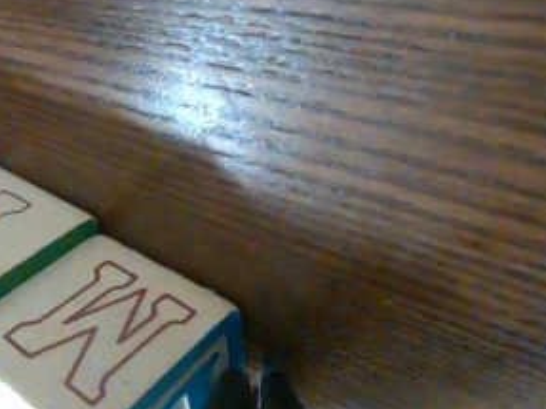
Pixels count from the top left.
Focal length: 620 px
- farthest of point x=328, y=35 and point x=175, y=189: point x=175, y=189
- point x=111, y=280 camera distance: 9.3 cm
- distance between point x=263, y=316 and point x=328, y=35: 4.5 cm
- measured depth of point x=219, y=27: 6.7 cm
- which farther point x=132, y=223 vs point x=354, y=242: point x=132, y=223
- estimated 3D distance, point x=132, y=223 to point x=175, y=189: 1.6 cm
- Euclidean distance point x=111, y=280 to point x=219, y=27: 4.5 cm
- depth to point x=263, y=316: 9.0 cm
